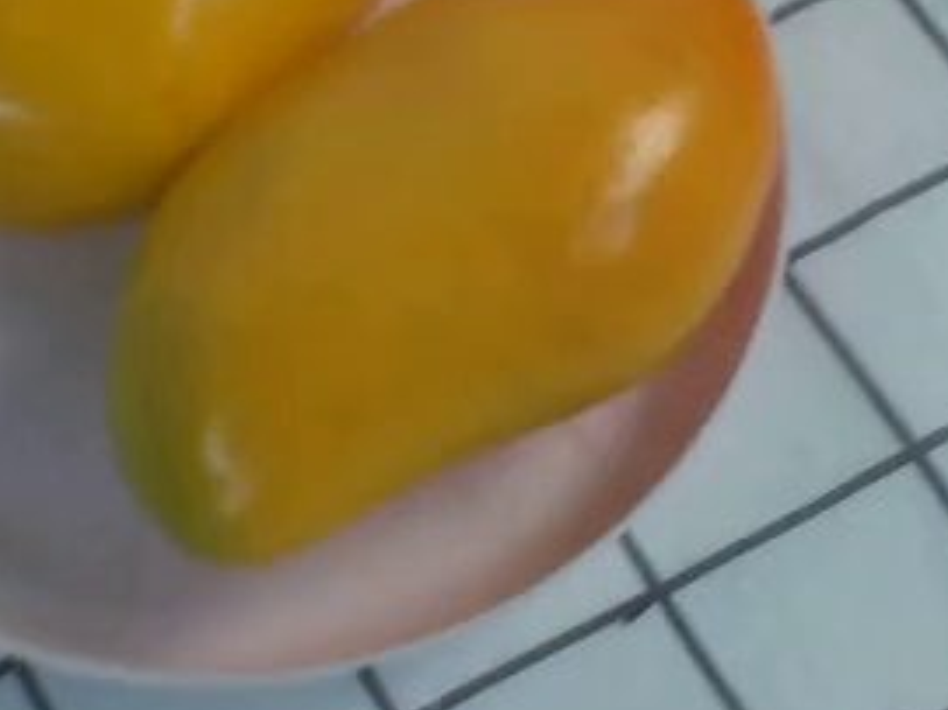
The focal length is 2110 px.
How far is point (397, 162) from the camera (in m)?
0.302
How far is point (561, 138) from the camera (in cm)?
29.9
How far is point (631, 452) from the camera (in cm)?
34.4
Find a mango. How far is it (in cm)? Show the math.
Pixel: (467, 232)
Edges: (112, 396), (772, 66)
Apparent size = √((772 - 112)² + (396 - 66)²) = 738 px
True size ≈ 11.0 cm
Depth = focal length × true size / apparent size = 2110 × 11.0 / 738 = 31.4 cm
